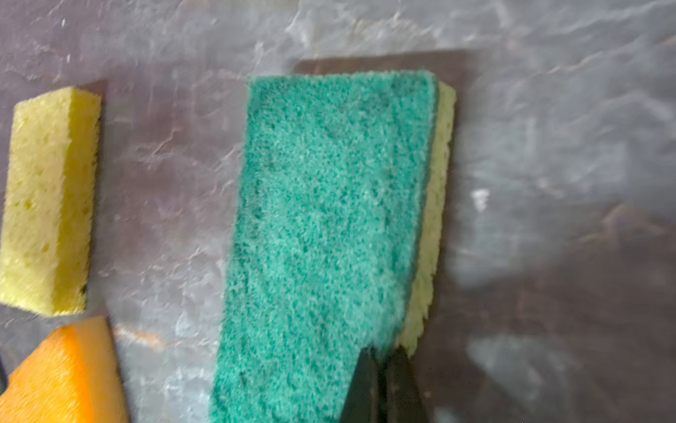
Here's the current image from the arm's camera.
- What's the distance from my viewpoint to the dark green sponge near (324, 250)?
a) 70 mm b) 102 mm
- b
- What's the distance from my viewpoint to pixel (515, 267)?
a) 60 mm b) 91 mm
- b
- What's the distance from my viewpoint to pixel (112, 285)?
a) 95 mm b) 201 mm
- b
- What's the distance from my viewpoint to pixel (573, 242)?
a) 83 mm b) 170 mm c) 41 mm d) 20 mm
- a
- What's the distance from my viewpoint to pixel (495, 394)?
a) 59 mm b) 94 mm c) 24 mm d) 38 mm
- b
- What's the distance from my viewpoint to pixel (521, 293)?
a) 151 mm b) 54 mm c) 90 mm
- c
